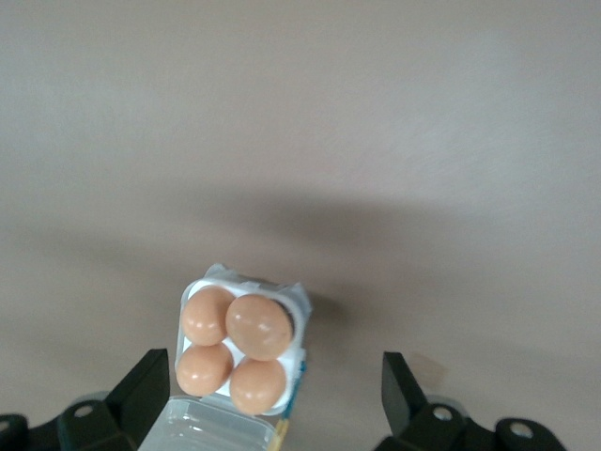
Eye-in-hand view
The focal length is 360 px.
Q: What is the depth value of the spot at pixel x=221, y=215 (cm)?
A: Looks like 31 cm.
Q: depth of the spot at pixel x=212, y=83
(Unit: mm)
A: Approximately 296 mm.
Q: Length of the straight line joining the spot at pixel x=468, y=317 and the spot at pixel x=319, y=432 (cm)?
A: 16 cm
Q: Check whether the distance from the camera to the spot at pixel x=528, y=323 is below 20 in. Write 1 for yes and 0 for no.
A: 1
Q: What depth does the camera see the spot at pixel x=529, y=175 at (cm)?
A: Somewhere near 25 cm.
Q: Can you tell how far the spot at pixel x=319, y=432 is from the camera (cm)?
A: I'd estimate 31 cm.
